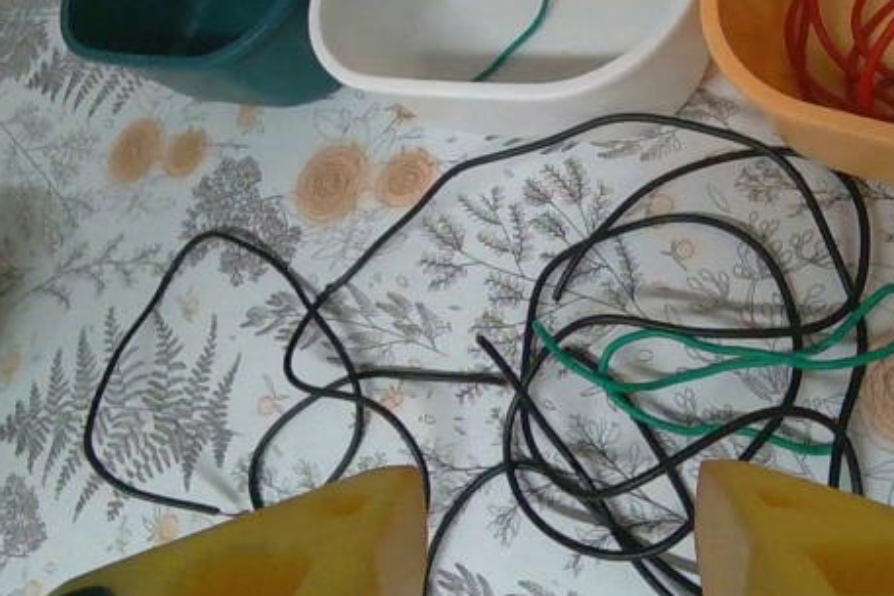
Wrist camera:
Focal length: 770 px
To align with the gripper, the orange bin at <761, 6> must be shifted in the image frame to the left.
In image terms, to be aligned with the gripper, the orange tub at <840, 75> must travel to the left.
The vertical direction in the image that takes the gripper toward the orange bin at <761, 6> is up.
